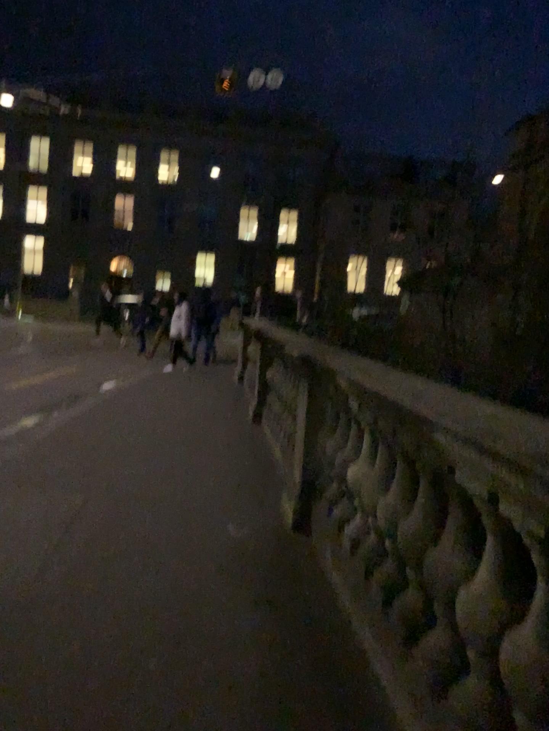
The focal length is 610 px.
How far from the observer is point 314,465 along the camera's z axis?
11.8ft

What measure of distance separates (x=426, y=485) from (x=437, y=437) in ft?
2.04

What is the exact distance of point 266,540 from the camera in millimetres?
3627

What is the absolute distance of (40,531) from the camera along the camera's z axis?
11.9 feet

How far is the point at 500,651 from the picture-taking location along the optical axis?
54.2 inches

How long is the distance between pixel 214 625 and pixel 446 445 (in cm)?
158

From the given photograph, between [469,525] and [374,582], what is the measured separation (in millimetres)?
857

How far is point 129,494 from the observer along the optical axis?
434cm

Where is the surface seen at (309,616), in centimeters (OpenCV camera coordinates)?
(16, 115, 271)

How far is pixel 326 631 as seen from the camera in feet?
8.52

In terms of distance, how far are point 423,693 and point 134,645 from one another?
1.16 metres

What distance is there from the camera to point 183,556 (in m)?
3.32

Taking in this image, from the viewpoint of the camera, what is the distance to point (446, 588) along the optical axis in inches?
72.7

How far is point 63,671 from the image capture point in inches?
88.1

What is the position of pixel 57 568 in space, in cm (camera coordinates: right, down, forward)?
(-110, 107, 312)

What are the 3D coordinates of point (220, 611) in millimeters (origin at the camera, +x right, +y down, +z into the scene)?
(-237, 1130, 2732)
